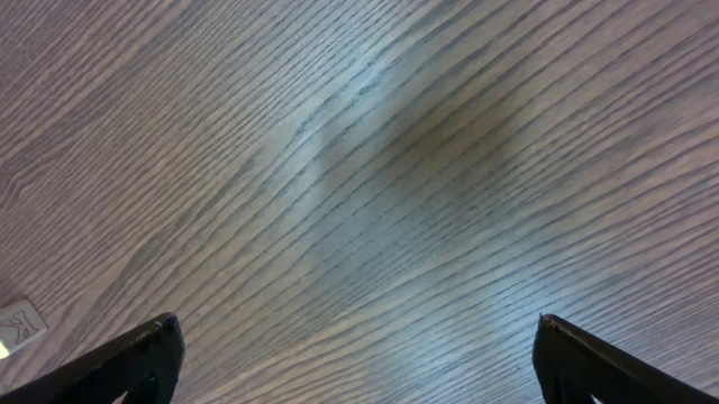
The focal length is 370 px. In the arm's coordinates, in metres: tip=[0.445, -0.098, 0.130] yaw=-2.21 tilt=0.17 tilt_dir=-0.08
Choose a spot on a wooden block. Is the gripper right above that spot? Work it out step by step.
Wooden block: at (24, 327)
Going straight down, the gripper lands at: (378, 196)
Gap right in the picture ≈ -0.262 m
Gap up in the picture ≈ -0.109 m
Picture right, in the arm's axes = (cos(yaw), sin(yaw)) = (cos(-2.21), sin(-2.21)) = (-0.597, -0.803)
Picture up, in the arm's axes = (-sin(yaw), cos(yaw)) = (0.803, -0.597)
Move = gap right × picture right + gap up × picture up = -0.262 × (-0.597, -0.803) + (-0.109) × (0.803, -0.597) = (0.069, 0.275) m
Goal = tip + move = (0.445, -0.098) + (0.069, 0.275) = (0.514, 0.177) m
Distance to move = √(0.069² + 0.275²) = 0.284 m
Lined up (within 0.02 m)? 0.284 ≥ 0.02, so no
